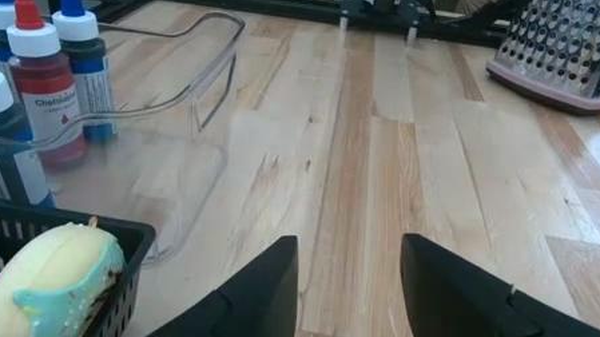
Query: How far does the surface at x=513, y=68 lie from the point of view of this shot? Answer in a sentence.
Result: From where the picture was taken, the surface at x=513, y=68 is about 0.522 m away.
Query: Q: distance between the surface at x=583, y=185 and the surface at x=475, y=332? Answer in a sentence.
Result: The distance separating the surface at x=583, y=185 and the surface at x=475, y=332 is roughly 0.378 m.
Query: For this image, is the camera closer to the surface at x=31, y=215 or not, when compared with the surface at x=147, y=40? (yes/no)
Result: Yes
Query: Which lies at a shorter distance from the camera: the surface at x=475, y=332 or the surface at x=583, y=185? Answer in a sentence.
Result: Depth-wise, of the surface at x=475, y=332 and the surface at x=583, y=185, the nearer is the surface at x=475, y=332.
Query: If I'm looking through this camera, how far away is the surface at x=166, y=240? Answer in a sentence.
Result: The surface at x=166, y=240 appears at a camera distance of 0.273 m.
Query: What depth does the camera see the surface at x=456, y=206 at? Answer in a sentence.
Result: The surface at x=456, y=206 is at a depth of 0.329 m.
